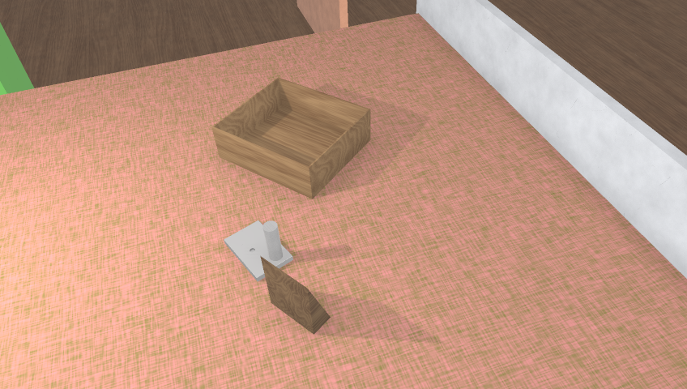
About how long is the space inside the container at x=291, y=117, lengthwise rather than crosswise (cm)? 18.9
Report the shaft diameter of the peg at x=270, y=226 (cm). 1.9
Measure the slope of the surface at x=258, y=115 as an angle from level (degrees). 90
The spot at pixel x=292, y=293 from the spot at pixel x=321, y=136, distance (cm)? 37.5
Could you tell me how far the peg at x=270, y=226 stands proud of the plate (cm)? 5.9
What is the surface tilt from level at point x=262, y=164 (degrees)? 90
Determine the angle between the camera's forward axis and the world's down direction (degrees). 46
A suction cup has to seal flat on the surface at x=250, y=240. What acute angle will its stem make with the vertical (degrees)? 0
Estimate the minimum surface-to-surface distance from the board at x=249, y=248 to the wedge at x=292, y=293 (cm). 3.4
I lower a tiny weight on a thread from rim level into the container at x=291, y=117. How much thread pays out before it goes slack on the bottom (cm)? 6.1
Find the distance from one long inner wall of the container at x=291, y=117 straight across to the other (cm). 16.6
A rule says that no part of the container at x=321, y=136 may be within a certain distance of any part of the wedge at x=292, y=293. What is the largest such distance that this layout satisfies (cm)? 16.6
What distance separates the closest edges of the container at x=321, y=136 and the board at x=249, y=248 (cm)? 8.3
